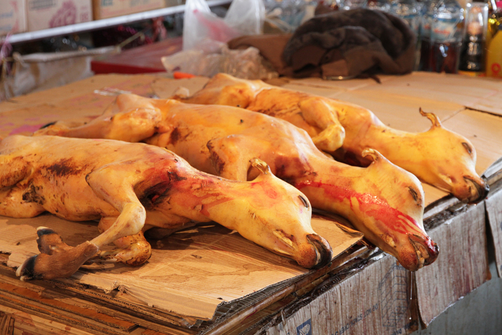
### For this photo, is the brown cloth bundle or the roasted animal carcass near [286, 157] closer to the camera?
The roasted animal carcass.

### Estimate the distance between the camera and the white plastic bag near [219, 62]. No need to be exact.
228 cm.

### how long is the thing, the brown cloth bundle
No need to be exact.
55 cm.

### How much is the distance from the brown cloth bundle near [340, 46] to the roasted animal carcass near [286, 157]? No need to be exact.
92 cm.

